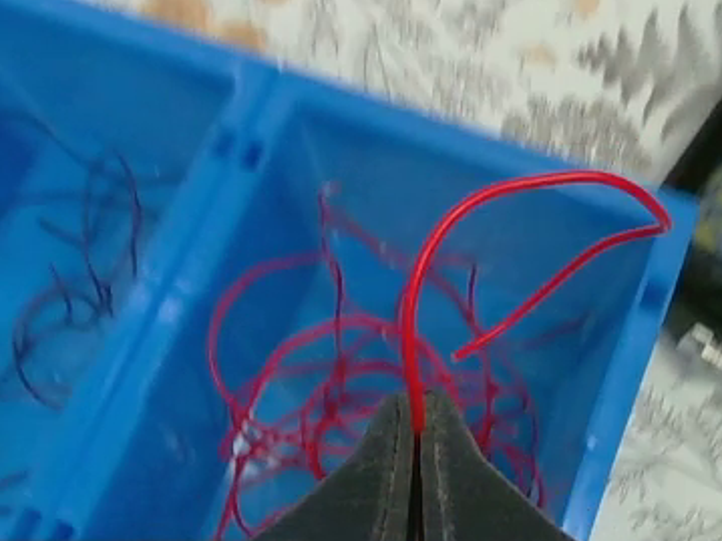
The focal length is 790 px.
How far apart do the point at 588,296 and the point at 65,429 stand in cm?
20.5

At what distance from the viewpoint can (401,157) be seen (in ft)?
0.93

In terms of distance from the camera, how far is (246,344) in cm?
31.3

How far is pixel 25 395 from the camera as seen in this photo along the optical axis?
361 mm

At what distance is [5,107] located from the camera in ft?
1.21

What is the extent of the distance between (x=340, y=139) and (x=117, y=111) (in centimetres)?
11.3

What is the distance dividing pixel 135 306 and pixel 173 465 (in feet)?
0.21

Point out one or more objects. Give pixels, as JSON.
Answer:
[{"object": "red cable", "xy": [467, 202]}]

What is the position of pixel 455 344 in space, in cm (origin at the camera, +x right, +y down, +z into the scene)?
(4.3, 3.4, 35.5)

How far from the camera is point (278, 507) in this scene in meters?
0.34

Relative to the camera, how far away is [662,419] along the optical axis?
339mm

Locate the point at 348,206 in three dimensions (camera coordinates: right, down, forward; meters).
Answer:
(-0.005, -0.027, 0.337)

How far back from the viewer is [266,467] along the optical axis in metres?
0.34

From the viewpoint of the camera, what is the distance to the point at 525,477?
331 mm

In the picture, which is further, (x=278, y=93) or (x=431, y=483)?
(x=278, y=93)

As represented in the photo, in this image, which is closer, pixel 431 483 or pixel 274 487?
pixel 431 483

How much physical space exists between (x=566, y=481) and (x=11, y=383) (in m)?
0.25

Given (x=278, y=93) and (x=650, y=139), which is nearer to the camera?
(x=278, y=93)
